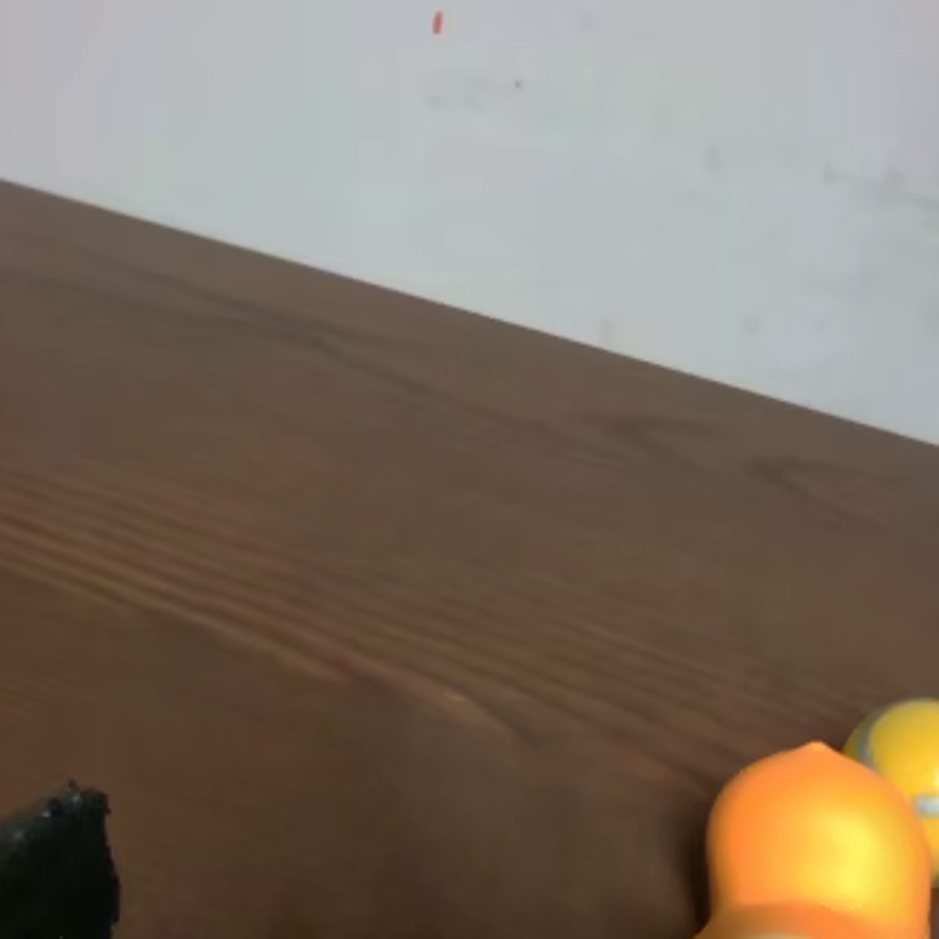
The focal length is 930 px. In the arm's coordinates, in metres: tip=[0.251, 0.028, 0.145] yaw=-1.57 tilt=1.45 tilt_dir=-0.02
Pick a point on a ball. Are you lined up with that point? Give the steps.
Ball: pixel (929, 744)
Where the gripper would land if lowered vertically: below the picture
Error right in the picture ≈ 0.146 m
Error up in the picture ≈ 0.138 m
Picture right, in the arm's axes = (cos(yaw), sin(yaw)) = (cos(-1.57), sin(-1.57)) = (0.001, -1.000)
Picture up, in the arm's axes = (-sin(yaw), cos(yaw)) = (1.000, 0.001)
Move = error right × picture right + error up × picture up = 0.146 × (0.001, -1.000) + 0.138 × (1.000, 0.001) = (0.138, -0.146) m
Target = tip + move = (0.251, 0.028) + (0.138, -0.146) = (0.389, -0.118) m
Distance to move = √(0.138² + (-0.146)²) = 0.201 m
Lined up (within 0.02 m)? 0.201 ≥ 0.02, so no
